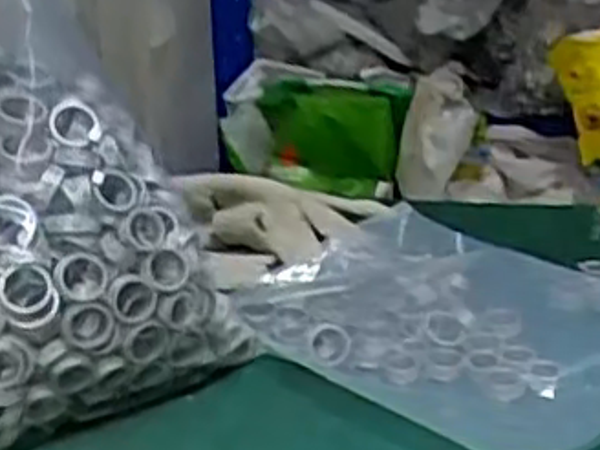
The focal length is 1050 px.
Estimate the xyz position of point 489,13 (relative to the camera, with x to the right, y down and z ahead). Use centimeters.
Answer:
(40.4, -45.2, 223.3)

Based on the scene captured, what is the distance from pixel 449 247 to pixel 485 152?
47.35 inches

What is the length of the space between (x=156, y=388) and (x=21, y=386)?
0.277 feet

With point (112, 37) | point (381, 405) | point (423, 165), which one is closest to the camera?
point (381, 405)

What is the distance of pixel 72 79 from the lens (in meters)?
0.67

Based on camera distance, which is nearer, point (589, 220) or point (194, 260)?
point (194, 260)

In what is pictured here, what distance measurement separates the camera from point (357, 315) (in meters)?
0.69

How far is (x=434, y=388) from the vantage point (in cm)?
61.9

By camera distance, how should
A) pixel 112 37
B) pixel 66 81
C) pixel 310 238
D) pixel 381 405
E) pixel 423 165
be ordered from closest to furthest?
pixel 381 405 < pixel 66 81 < pixel 310 238 < pixel 112 37 < pixel 423 165

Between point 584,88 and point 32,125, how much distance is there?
1.33 meters

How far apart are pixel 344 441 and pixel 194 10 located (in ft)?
5.22

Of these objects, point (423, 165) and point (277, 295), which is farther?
point (423, 165)

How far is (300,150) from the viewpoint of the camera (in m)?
2.06

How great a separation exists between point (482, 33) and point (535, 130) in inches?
13.66

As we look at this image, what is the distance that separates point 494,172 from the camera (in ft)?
6.30

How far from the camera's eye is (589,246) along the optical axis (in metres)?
0.83

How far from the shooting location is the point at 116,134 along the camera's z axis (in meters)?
0.62

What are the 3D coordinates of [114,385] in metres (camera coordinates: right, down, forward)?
(-0.103, 0.091, 0.614)

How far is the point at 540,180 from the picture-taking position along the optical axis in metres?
1.91

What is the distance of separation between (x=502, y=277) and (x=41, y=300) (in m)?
0.31

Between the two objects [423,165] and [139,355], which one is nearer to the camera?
[139,355]

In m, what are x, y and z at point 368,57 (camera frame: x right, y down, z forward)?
(0.161, -0.387, 2.455)

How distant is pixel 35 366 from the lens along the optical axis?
1.905 feet
